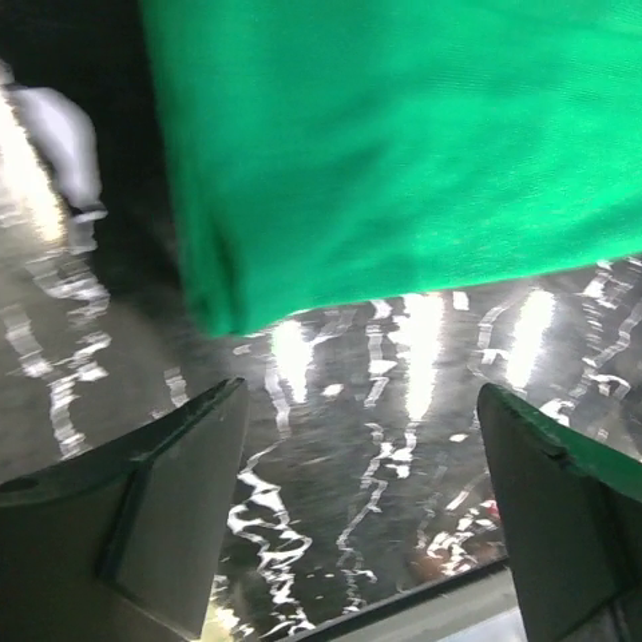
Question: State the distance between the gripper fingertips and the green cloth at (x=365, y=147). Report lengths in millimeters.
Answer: It's 67 mm.

